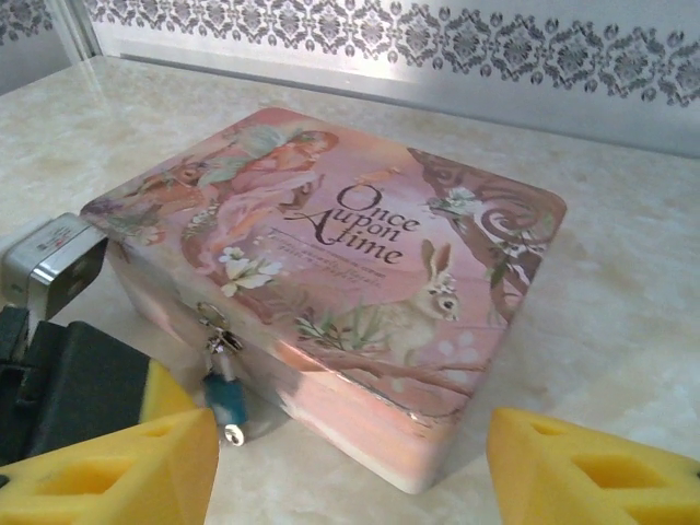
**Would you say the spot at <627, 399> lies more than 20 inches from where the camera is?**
no

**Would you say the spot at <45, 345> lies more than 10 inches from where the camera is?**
no

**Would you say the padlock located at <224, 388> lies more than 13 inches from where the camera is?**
no

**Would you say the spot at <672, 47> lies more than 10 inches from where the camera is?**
yes

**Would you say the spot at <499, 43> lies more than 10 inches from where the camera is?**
yes

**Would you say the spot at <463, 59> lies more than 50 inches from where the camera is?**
no

